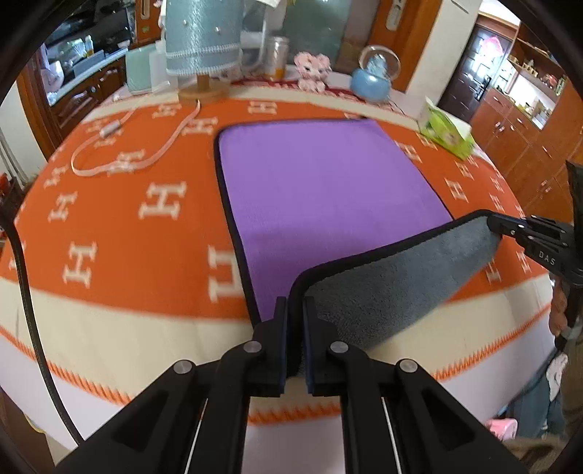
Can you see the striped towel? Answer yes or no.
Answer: no
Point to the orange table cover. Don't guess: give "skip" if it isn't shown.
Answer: <120, 219>
